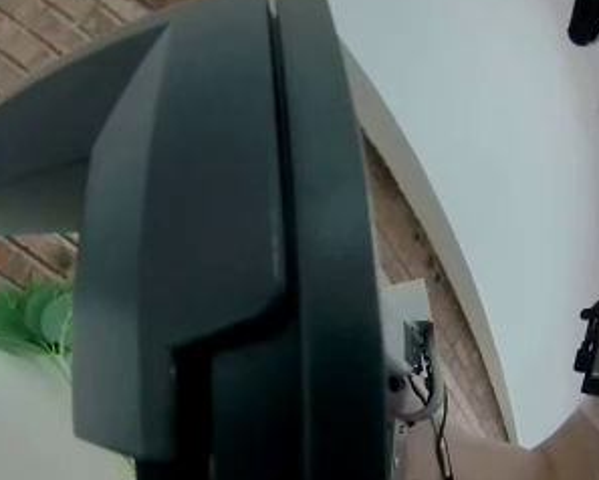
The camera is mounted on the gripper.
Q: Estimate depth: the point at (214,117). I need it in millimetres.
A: 70mm
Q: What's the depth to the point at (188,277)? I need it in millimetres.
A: 59mm
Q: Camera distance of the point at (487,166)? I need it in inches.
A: 30in
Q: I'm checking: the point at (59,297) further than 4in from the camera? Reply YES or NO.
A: YES
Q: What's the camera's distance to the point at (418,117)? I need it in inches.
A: 24in
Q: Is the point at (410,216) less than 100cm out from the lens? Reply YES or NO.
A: YES
